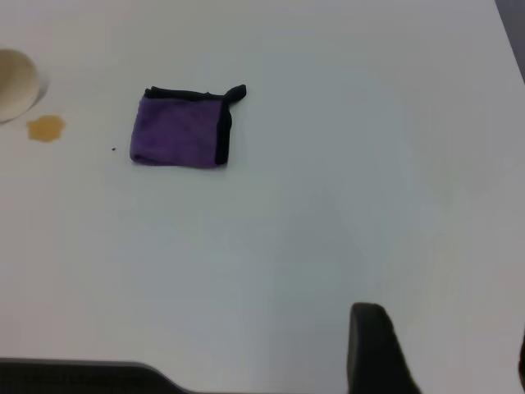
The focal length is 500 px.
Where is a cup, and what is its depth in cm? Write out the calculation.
Pixel: (19, 74)
Edges: (20, 52), (20, 114)
Apparent span = 114 - 52 = 62 px
Real span ~ 8.0 cm
Distance from the camera = focal length * real span / apparent span = 500 * 8.0 / 62 = 64.5 cm
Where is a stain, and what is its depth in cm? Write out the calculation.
Pixel: (44, 129)
Edges: (28, 128), (62, 128)
Apparent span = 62 - 28 = 34 px
Real span ~ 4.0 cm
Distance from the camera = focal length * real span / apparent span = 500 * 4.0 / 34 = 58.8 cm
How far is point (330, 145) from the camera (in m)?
0.592
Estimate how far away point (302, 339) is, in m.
0.474
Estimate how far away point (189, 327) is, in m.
0.479
